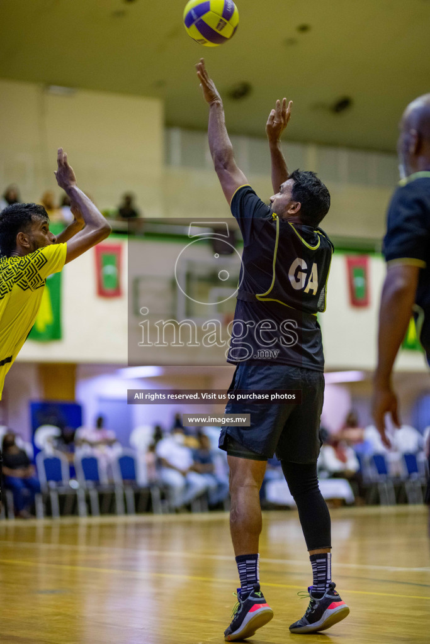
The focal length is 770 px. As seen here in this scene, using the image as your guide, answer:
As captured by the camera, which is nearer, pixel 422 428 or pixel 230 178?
pixel 230 178

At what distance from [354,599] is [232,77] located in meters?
16.9

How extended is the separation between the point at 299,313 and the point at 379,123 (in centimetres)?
1982

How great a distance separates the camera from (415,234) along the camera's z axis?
7.90 ft

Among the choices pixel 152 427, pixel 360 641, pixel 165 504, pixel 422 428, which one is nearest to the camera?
pixel 360 641

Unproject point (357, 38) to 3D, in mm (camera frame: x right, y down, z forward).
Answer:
(3233, -6445, 17484)

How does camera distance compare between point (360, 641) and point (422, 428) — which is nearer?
point (360, 641)

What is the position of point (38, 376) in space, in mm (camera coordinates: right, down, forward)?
(-4124, 1274, 18000)

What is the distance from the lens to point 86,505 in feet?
46.5

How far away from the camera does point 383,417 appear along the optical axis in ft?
8.04

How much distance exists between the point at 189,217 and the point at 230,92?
12.4 feet

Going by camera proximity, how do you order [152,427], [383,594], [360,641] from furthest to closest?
1. [152,427]
2. [383,594]
3. [360,641]

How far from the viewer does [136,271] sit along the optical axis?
1524 centimetres

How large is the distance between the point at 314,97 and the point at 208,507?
36.9 ft

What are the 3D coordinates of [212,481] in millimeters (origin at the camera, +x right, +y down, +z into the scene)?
(-49, 3114, 15016)

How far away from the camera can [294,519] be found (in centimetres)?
1231

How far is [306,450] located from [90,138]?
670 inches

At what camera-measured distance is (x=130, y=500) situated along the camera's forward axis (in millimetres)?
14359

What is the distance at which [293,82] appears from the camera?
1955 cm

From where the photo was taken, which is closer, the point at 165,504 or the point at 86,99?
the point at 165,504

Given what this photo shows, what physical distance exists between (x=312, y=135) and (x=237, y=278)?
795 centimetres

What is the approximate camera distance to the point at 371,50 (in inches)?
712

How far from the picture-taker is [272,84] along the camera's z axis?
19609mm
